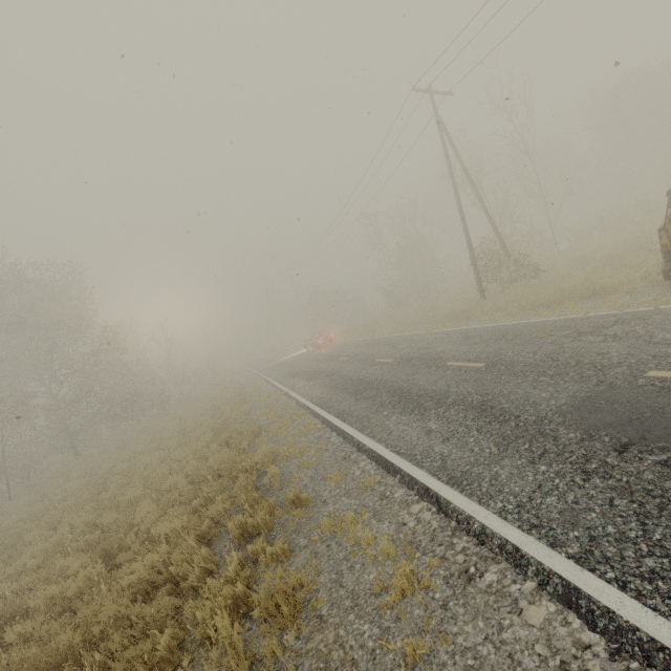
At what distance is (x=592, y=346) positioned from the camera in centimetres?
695

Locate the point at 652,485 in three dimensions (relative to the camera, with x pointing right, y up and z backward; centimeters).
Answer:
(317, -151, -336)

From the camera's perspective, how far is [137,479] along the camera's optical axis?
40.5ft

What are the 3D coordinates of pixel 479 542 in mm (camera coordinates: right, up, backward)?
(1627, -2337, -3787)

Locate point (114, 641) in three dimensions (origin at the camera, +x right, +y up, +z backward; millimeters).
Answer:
(-2857, -3957, -4344)

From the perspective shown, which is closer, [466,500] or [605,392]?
[466,500]

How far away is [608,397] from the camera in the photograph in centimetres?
500

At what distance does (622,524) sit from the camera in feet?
10.3

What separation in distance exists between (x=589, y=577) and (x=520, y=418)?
2846 millimetres

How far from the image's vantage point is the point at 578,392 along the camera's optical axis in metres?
5.48

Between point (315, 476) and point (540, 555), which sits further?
point (315, 476)

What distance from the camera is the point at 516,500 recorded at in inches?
156

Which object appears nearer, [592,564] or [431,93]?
[592,564]

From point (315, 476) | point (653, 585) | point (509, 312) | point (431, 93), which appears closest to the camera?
point (653, 585)

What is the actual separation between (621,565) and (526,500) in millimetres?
1083

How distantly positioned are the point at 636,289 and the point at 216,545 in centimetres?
1319

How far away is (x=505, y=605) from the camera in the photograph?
3064mm

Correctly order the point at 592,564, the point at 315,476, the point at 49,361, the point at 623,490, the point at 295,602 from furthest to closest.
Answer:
the point at 49,361, the point at 315,476, the point at 295,602, the point at 623,490, the point at 592,564

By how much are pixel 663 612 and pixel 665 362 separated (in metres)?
4.32

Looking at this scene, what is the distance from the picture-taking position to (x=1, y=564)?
31.2ft

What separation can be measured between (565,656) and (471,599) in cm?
84

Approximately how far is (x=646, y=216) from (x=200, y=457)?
31804 mm
